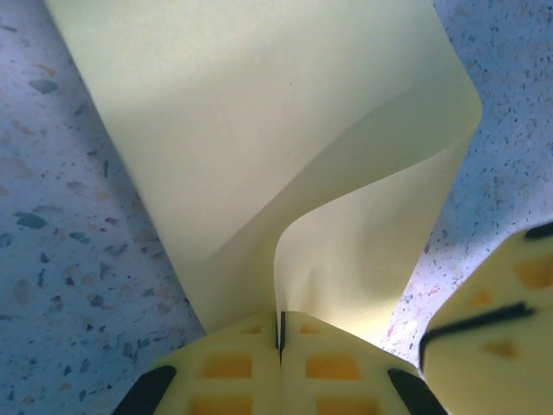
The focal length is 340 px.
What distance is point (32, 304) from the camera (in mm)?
69

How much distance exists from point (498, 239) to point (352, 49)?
0.10 metres

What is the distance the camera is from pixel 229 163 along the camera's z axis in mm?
82

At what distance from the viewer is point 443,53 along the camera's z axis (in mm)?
108

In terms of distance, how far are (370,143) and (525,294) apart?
0.05 meters

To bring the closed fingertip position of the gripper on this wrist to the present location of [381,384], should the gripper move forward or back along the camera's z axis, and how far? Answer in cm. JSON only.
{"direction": "back", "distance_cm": 3.6}

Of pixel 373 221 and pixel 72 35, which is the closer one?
pixel 72 35

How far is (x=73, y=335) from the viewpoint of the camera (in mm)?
73

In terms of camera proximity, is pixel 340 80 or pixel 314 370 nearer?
pixel 314 370

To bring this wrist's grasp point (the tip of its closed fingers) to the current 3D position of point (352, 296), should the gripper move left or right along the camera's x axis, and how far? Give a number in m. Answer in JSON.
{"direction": "right", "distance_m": 0.022}

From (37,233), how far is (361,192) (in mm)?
81

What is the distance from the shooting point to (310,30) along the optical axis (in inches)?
3.39

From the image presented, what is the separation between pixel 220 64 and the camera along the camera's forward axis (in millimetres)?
77

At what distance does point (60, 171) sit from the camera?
0.222ft

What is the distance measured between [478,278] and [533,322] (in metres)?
0.02

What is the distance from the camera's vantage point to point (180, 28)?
0.237 feet

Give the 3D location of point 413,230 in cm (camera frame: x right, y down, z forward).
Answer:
(4.6, 0.8, 11.3)

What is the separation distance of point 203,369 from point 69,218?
41 mm

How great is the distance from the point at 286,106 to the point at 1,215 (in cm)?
6.6

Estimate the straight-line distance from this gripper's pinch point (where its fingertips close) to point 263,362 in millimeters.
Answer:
29

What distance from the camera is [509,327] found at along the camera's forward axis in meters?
0.06

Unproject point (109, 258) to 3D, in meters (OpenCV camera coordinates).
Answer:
(-0.037, 0.011, 0.074)

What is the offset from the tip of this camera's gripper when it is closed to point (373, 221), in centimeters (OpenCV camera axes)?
(2.9, -3.0, 1.0)

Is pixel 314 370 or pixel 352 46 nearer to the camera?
pixel 314 370

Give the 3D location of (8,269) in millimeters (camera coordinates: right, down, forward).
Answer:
(-53, 12, 66)
